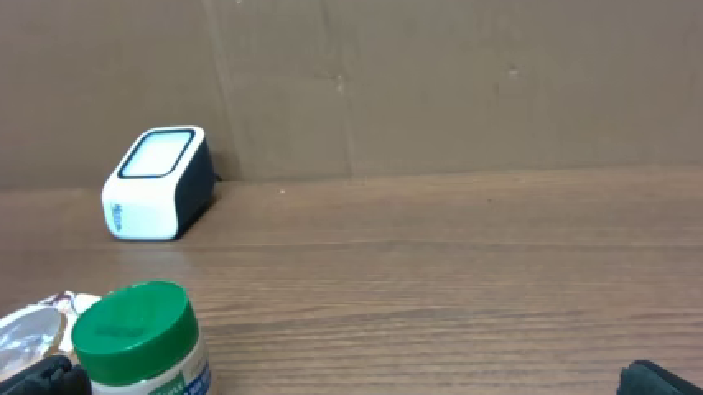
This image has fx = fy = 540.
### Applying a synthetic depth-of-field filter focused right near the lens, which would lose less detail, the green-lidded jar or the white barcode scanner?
the green-lidded jar

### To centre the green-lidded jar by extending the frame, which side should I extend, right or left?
left

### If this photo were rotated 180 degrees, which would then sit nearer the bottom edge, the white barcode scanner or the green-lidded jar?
the white barcode scanner

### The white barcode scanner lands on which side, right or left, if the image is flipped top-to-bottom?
left

